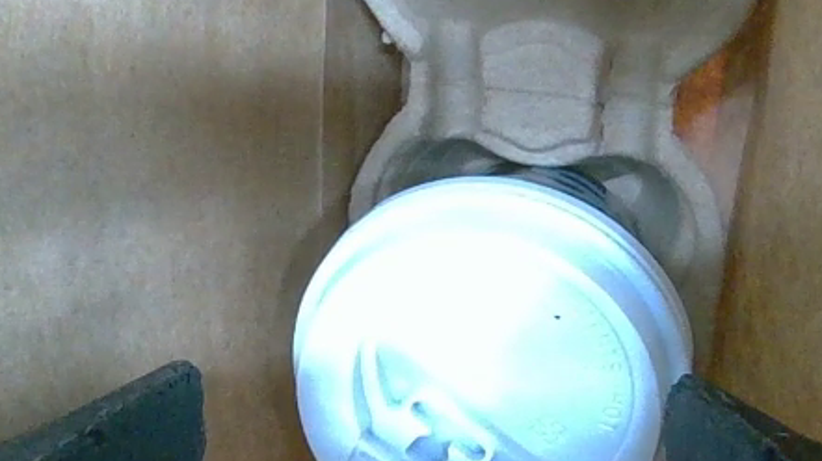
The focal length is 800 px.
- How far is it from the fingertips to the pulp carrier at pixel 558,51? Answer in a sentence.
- The pulp carrier at pixel 558,51 sits 10.2 centimeters from the gripper's fingertips.
